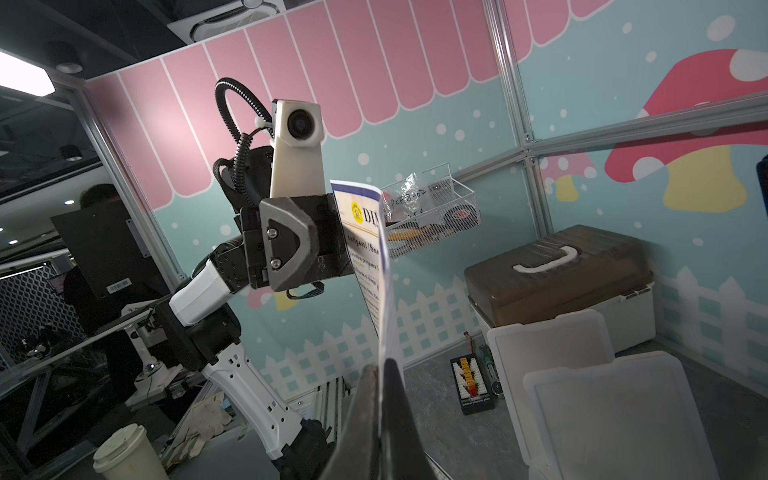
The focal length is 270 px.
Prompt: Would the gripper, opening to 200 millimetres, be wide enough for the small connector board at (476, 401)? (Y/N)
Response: Y.

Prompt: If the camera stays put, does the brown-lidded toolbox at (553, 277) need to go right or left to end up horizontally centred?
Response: Left.

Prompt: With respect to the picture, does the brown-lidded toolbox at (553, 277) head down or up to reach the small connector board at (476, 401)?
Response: Down.

